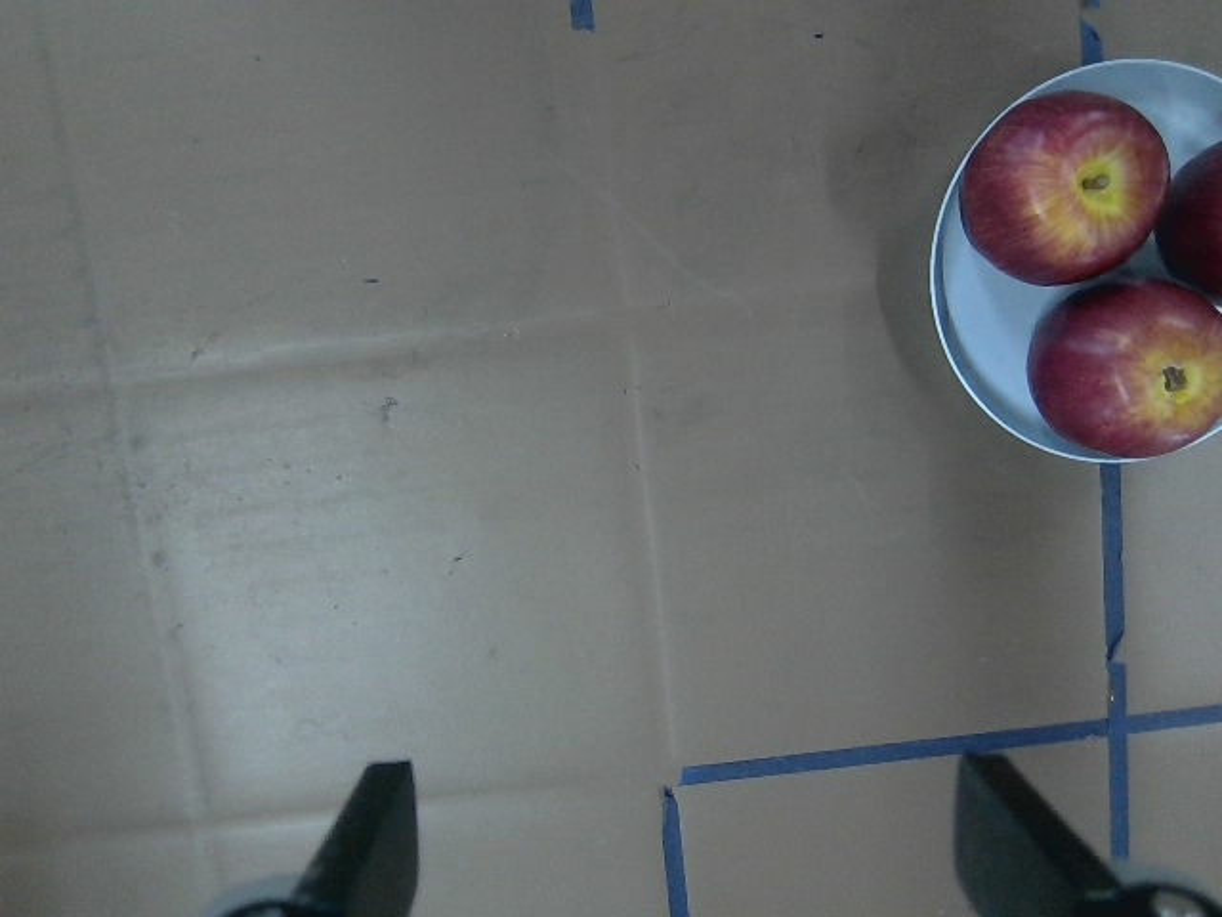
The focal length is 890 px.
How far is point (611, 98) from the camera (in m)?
0.41
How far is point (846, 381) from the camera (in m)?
0.43
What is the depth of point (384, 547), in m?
0.44
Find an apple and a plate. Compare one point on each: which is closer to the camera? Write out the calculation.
Apple: pixel (1062, 190), depth ≈ 35.1 cm
Plate: pixel (986, 314), depth ≈ 42.0 cm
Depths: 35.1 < 42.0
Closer to the camera: apple
